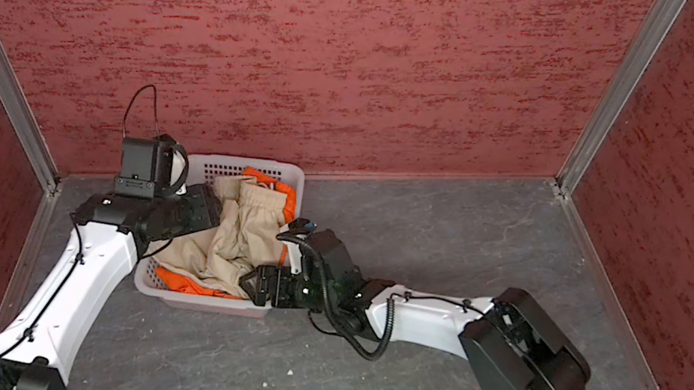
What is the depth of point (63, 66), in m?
1.055
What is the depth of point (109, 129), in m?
1.173
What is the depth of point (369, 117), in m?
1.139
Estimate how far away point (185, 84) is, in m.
1.080
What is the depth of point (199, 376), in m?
0.934
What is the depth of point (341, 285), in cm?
77.2
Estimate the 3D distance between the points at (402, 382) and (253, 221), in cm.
37.9
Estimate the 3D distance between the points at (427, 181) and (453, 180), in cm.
6.5
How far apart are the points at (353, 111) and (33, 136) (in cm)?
68.4
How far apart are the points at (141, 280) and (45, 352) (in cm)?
47.9
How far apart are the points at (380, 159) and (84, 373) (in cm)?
76.1
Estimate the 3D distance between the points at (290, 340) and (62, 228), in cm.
54.8
